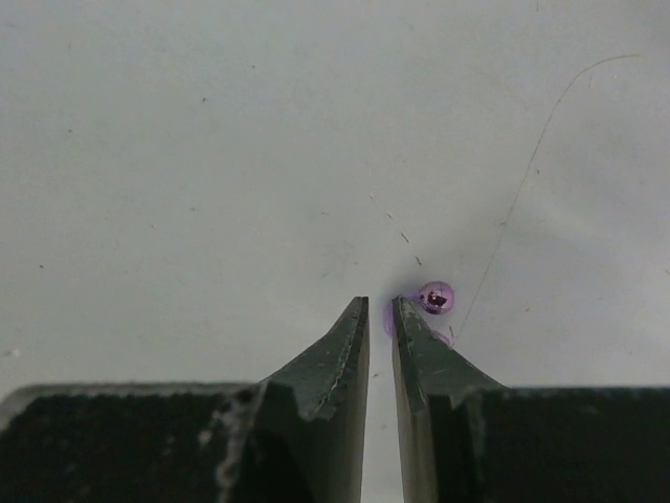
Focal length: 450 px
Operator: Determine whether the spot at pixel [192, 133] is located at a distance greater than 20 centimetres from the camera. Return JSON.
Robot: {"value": false}
